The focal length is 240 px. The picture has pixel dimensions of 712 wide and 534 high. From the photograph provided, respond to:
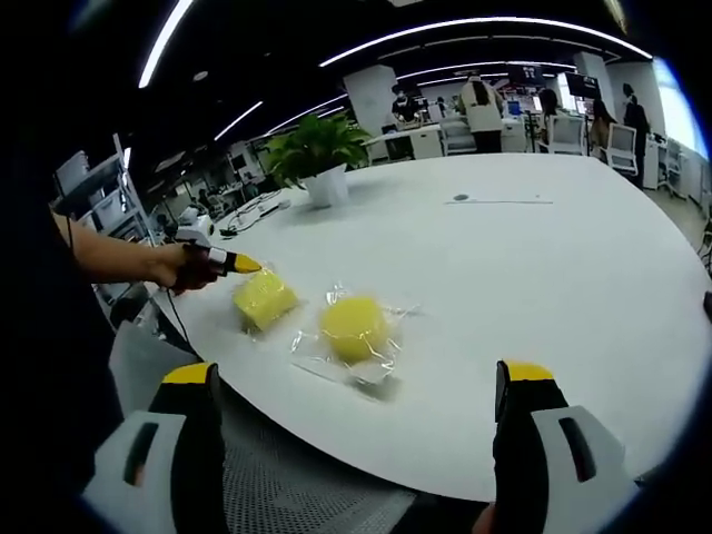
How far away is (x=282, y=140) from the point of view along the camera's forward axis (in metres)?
0.68

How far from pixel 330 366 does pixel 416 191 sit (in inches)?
24.09

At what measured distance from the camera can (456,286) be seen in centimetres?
31.3

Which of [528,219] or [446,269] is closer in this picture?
[446,269]

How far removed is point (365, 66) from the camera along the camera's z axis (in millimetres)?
4007

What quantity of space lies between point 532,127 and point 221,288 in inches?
145.92

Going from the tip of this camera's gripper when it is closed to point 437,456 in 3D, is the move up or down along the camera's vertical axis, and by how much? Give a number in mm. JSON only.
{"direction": "down", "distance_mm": 109}

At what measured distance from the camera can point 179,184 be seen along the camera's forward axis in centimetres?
461.1

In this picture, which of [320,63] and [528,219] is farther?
[320,63]

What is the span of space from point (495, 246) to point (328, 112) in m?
6.09

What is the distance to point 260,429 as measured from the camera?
21.4cm

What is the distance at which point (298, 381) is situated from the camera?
0.846ft

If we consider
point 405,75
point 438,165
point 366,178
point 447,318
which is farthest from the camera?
point 405,75

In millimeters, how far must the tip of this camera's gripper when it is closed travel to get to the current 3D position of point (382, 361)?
136

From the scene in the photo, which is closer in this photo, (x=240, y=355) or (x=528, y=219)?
(x=240, y=355)

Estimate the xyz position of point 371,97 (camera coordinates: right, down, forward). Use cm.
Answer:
(30.0, -384.3, 445.2)

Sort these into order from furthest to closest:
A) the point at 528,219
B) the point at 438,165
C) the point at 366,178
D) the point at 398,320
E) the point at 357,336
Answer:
the point at 366,178
the point at 438,165
the point at 528,219
the point at 398,320
the point at 357,336

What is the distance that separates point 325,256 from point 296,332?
0.713 feet

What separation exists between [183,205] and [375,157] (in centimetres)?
504.0

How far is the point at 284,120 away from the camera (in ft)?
16.55

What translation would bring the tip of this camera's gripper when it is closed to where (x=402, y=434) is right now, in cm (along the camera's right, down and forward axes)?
(2.9, 10.1, 4.3)

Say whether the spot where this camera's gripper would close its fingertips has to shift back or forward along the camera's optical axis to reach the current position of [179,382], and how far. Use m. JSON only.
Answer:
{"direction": "back", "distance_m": 0.059}

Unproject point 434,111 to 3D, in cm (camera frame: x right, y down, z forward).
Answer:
(166.5, -330.6, 415.8)

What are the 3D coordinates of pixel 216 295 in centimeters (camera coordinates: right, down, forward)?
(-37.3, 8.4, 53.5)

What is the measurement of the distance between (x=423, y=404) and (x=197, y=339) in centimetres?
44.9

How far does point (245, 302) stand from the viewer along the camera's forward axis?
1.198ft

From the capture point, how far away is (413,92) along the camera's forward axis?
4.91 m
